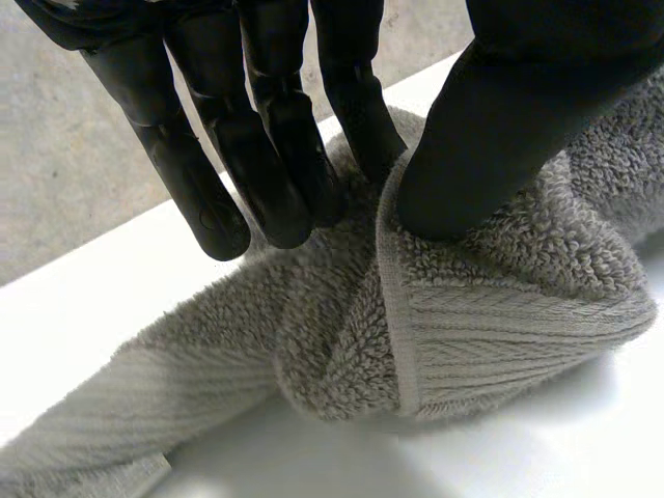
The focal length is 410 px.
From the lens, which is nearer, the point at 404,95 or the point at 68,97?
the point at 68,97

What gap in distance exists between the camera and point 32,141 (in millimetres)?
522

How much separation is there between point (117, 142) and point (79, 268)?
7.86 inches

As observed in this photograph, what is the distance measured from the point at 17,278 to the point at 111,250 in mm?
173

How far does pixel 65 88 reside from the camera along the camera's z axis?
527 millimetres

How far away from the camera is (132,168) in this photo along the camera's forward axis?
0.59m

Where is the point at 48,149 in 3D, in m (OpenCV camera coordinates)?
(-0.376, -0.136, 0.533)

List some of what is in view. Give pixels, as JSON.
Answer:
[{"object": "towel", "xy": [489, 323]}]

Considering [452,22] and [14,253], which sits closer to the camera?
[14,253]

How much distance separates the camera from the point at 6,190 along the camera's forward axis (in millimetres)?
520

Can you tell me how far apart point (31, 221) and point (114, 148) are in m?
0.14

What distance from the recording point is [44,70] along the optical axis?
20.16 inches

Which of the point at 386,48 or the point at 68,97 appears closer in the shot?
the point at 68,97

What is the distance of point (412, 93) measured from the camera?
0.63m

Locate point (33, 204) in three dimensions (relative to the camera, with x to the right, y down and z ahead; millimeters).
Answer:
(-399, -64, 538)

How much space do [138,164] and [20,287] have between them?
222 mm

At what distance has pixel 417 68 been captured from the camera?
2.669ft

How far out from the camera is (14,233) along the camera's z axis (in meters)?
0.53
